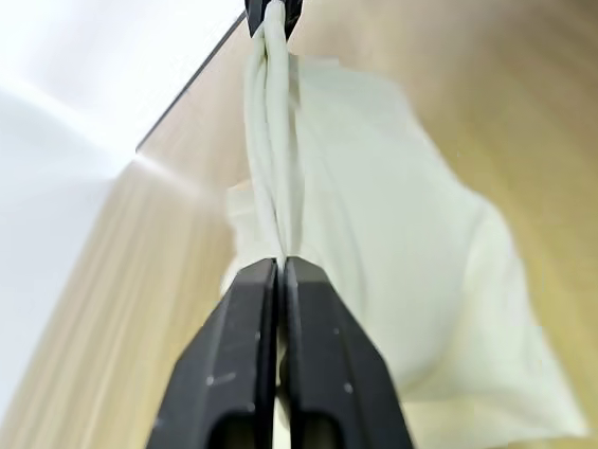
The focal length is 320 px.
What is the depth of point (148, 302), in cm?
37.5
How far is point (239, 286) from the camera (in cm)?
7.9
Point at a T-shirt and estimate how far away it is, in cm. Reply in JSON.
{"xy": [386, 261], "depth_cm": 15.5}
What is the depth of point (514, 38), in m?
0.19
